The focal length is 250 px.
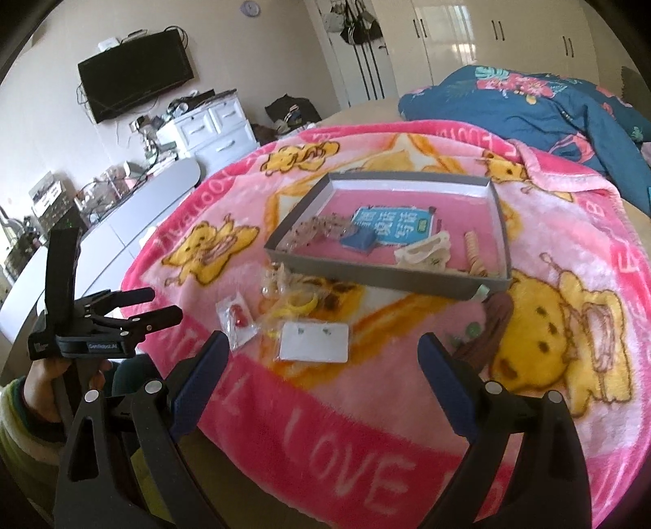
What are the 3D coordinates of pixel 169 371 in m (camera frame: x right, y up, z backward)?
(-0.195, -0.131, -0.252)

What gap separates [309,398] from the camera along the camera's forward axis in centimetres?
20.4

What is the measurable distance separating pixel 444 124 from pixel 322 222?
454mm

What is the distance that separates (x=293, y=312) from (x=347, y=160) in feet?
1.494

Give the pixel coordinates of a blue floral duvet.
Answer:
(541, 110)

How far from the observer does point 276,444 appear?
17.8 cm

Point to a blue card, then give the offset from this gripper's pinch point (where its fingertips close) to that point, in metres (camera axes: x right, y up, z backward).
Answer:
[393,228], offset (0.098, 0.092, -0.215)

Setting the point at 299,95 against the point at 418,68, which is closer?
the point at 418,68

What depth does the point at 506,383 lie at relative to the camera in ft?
0.508

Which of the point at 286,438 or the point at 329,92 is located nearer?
the point at 286,438

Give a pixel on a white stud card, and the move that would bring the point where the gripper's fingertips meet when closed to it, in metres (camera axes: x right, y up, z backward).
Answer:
[313, 342], offset (-0.010, -0.034, -0.100)

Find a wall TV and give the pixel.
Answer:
(134,81)

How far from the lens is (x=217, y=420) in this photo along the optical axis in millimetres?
202

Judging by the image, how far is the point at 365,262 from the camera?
0.314 m

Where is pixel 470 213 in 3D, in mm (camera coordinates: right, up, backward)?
(224, 83, -328)

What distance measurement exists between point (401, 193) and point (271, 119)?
214.4 cm

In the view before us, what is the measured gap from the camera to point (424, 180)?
385 millimetres

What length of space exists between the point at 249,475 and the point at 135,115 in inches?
71.44

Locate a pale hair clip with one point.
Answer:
(425,252)

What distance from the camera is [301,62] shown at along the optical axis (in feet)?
7.125

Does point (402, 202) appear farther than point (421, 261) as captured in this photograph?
Yes

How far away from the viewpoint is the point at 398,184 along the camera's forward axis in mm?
411

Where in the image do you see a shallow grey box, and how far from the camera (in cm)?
[379,281], 27.3 cm
